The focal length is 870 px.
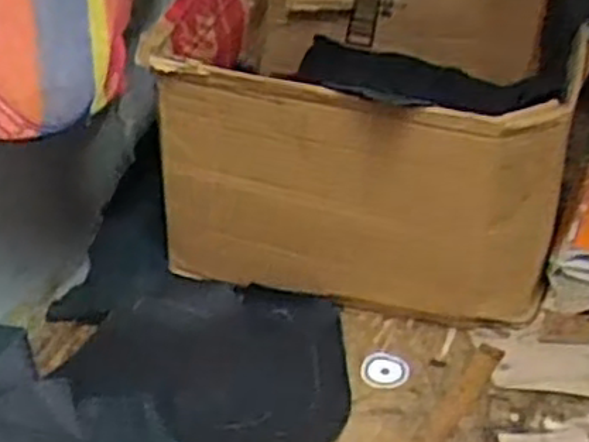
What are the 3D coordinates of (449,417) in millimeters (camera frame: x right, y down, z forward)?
(122, 155, 688)

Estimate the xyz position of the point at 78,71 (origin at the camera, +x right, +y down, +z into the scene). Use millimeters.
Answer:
(-145, -100, 582)

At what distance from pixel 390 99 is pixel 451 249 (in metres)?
0.154

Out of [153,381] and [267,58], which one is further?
[267,58]

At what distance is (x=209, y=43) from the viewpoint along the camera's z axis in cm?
86.0

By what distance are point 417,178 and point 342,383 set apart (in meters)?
0.185

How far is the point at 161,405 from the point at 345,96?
0.284 m

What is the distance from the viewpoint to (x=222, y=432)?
67.7 centimetres

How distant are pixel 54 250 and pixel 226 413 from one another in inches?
10.26

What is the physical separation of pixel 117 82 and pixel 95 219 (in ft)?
0.968

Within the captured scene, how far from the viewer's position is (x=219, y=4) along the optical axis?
2.884ft

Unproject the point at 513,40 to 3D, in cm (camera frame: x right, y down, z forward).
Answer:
(25.2, -20.8, 99.9)

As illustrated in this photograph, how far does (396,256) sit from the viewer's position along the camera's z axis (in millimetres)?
740

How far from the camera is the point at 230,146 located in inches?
28.11

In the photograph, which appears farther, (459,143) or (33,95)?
(459,143)

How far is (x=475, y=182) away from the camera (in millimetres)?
670

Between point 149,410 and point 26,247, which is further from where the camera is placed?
point 26,247

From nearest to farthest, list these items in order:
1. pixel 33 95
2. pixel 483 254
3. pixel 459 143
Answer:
pixel 33 95
pixel 459 143
pixel 483 254

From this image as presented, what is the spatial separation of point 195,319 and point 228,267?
0.057 meters

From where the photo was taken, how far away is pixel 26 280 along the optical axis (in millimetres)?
815

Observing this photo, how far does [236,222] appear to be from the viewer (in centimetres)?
76.2

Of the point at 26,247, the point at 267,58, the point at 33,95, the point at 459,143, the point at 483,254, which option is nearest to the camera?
the point at 33,95

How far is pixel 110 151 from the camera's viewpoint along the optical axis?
923mm
